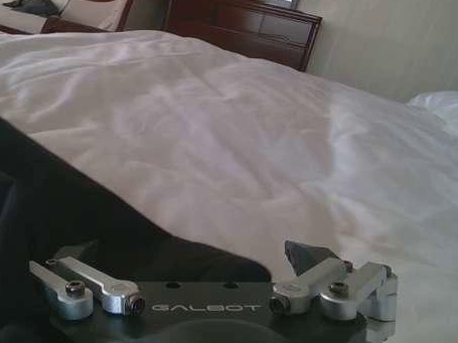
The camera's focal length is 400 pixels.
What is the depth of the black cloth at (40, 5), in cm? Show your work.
Real span ≈ 40.9 cm
Edges: (14, 0), (58, 9)
Apparent span = sqrt((58 - 14)^2 + (9 - 0)^2) = 45 px
Distance from the camera = focal length * real span / apparent span = 400 * 40.9 / 45 = 363.6 cm
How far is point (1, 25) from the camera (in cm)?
337.4
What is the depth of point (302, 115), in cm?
67.0
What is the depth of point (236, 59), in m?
1.241
